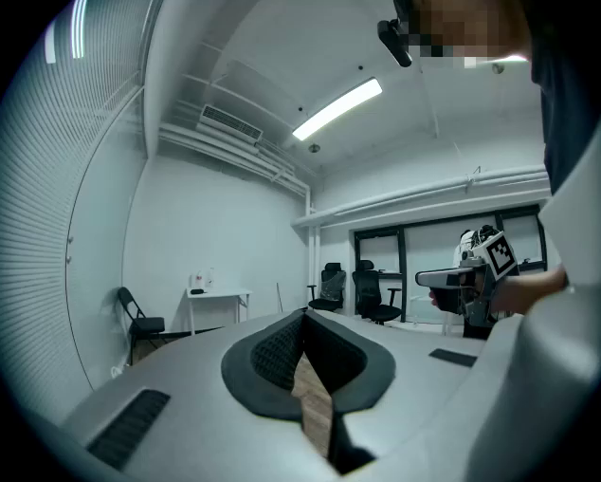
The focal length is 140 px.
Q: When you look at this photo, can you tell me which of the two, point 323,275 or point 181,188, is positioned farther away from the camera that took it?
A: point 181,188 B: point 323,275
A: B: point 323,275
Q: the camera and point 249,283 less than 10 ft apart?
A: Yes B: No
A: A: Yes
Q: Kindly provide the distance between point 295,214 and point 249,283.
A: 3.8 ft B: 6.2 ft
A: B: 6.2 ft
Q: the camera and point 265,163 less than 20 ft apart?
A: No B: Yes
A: B: Yes
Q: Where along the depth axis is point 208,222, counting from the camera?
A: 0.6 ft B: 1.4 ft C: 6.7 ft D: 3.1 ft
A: C: 6.7 ft
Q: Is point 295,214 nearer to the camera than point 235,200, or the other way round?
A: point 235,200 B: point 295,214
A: A: point 235,200
